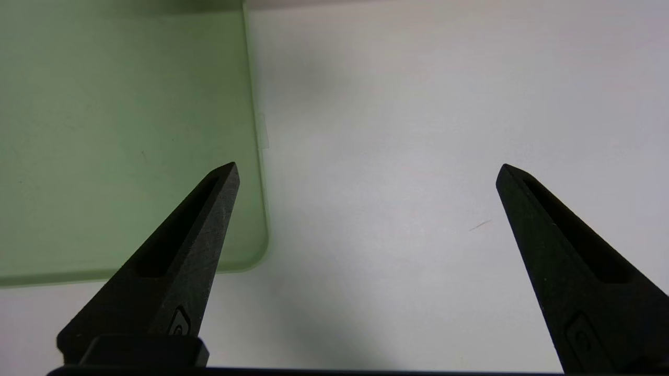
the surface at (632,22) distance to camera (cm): 29.8
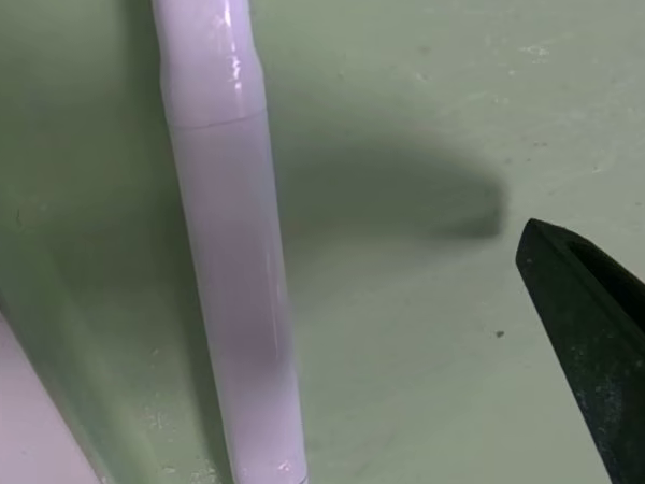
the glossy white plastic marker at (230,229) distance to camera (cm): 11.0
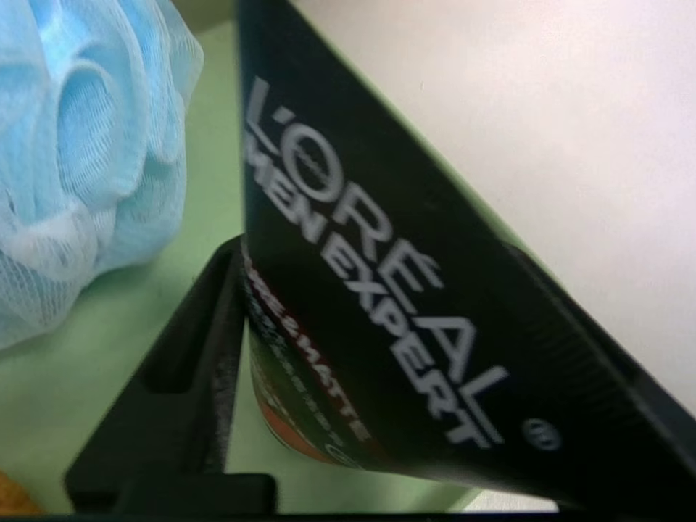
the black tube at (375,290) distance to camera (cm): 7.4
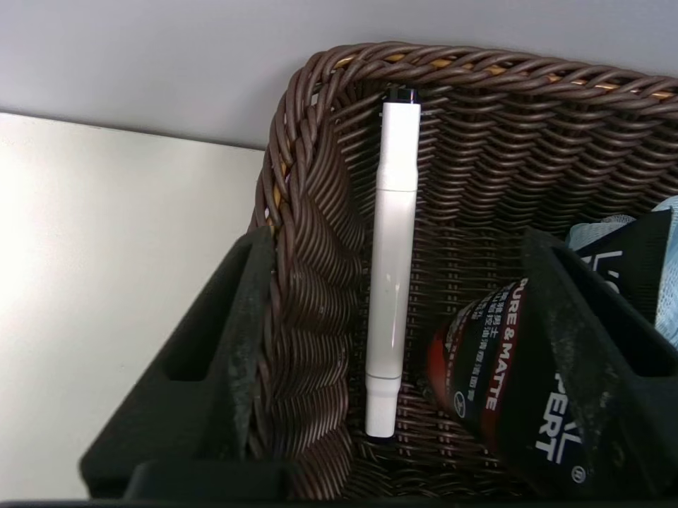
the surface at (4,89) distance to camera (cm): 26.5
